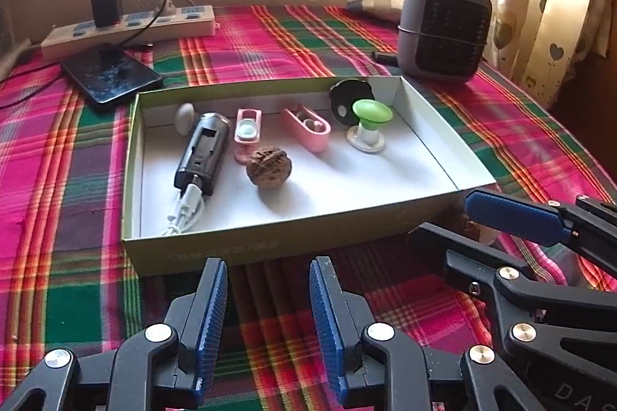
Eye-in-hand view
Which is closest to the camera between the walnut at (268, 168) and the dark phone at (106, 74)?
A. the dark phone
B. the walnut
Answer: B.
Could you tell me the width of the walnut at (268, 168)?
A. 27mm
B. 13mm
Answer: A.
